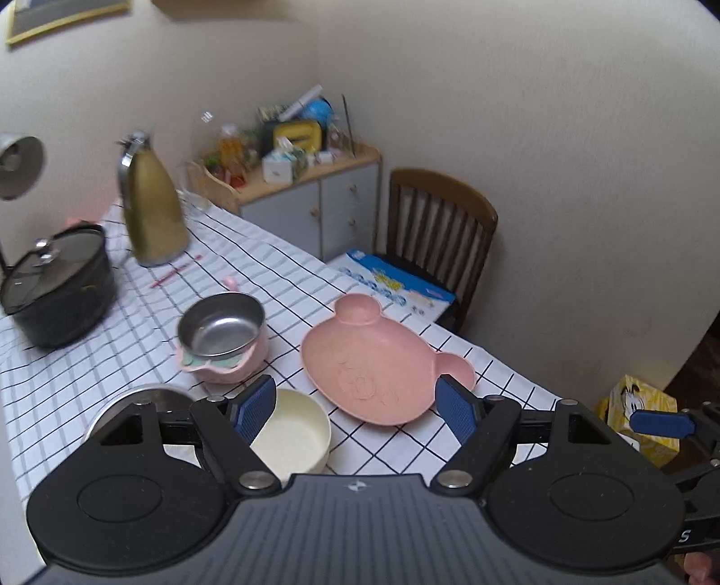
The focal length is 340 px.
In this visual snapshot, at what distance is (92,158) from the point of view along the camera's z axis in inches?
26.30

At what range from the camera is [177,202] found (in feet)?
2.01

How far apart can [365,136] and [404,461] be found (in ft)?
3.65

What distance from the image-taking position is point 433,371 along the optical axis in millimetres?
425

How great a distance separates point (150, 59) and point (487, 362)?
1121 millimetres

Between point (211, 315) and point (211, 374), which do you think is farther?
point (211, 315)

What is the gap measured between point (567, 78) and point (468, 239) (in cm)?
57.9

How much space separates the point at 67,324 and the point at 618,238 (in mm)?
1265

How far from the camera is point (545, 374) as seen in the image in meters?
1.09

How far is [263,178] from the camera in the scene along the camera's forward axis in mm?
922

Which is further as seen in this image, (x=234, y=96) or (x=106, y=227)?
(x=234, y=96)

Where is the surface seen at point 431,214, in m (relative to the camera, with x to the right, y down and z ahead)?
(0.256, -0.295, 1.101)

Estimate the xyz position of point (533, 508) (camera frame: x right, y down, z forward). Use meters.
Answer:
(0.032, 0.038, 0.047)

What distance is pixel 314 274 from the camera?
0.60m

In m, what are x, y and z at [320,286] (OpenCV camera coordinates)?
(-0.062, -0.025, 0.580)

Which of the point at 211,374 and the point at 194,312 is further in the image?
the point at 194,312

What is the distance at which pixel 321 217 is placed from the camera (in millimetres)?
1059

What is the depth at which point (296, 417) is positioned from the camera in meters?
0.36

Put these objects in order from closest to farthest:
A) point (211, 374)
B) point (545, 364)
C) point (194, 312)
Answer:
point (211, 374) → point (194, 312) → point (545, 364)

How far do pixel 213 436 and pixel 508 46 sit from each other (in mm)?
1035

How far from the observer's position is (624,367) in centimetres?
84.1

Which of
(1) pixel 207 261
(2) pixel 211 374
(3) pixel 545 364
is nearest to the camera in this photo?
(2) pixel 211 374

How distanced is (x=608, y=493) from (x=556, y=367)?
1221 mm
